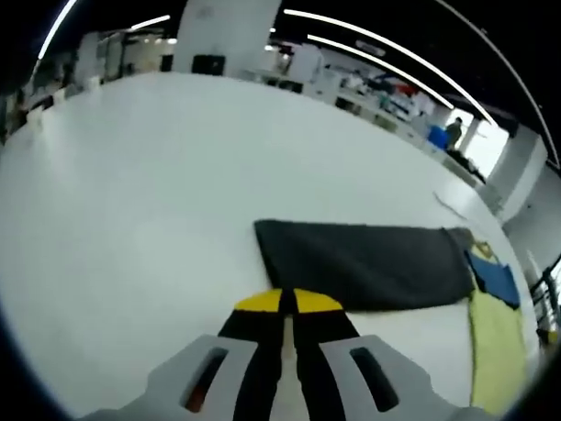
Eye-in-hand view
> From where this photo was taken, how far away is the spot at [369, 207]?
0.259 metres
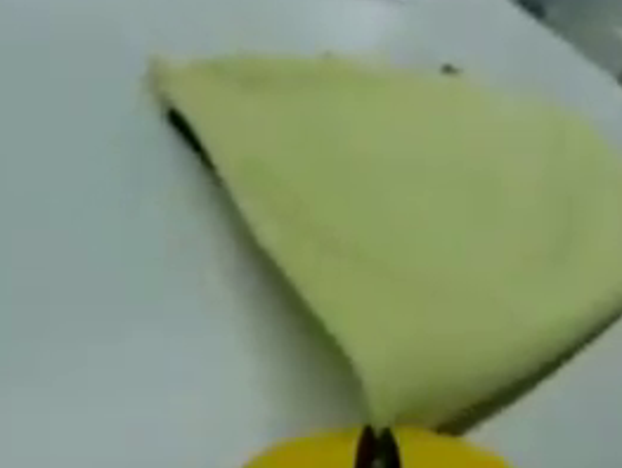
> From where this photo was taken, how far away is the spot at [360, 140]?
0.229 metres
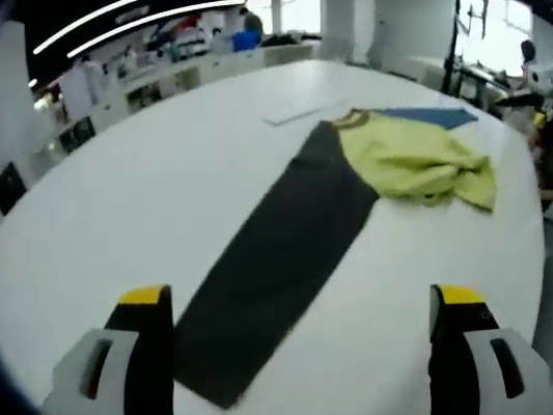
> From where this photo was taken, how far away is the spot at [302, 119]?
0.458 metres
